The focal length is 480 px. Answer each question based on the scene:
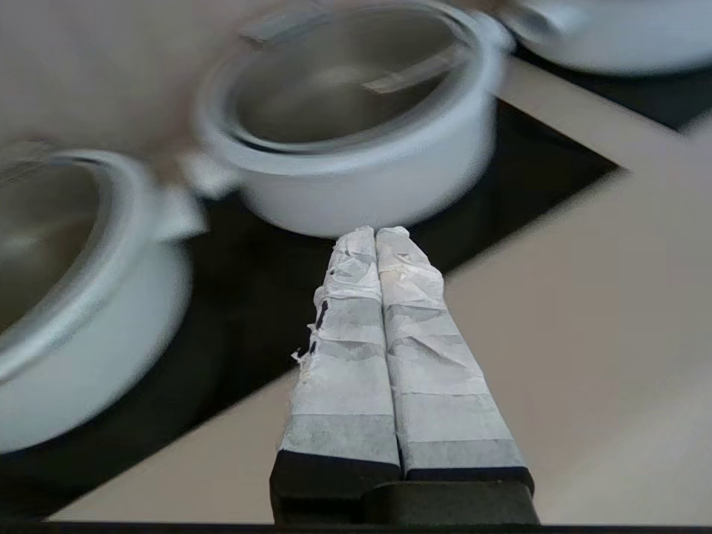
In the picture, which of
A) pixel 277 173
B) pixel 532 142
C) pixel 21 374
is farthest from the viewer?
pixel 532 142

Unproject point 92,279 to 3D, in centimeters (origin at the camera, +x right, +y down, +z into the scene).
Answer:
(-22.5, 1.1, 39.9)

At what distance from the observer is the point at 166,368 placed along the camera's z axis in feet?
1.55

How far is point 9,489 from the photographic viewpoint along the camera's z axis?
16.58 inches

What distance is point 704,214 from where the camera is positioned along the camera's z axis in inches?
18.83

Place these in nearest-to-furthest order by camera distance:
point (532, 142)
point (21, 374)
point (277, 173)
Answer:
point (21, 374) → point (277, 173) → point (532, 142)

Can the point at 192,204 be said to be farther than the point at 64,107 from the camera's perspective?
No

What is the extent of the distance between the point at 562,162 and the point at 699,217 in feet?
0.47

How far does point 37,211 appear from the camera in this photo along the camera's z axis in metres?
0.55

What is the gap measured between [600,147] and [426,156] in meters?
0.23

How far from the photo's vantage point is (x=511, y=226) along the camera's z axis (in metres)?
0.51

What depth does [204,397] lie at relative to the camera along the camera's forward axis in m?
0.45

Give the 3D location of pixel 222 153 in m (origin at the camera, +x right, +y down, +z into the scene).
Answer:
(-0.140, -0.117, 0.496)

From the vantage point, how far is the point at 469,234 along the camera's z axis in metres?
0.52

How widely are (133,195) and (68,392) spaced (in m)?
0.20

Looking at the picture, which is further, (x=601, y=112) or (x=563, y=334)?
(x=601, y=112)

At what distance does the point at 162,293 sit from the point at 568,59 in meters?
0.58

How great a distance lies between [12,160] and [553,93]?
2.265ft

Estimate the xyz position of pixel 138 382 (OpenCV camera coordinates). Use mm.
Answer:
(-218, 116, 469)

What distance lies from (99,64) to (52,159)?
0.496ft

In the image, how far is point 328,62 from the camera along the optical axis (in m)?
0.67

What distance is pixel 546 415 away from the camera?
0.38 metres

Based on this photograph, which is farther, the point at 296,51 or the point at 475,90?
the point at 296,51
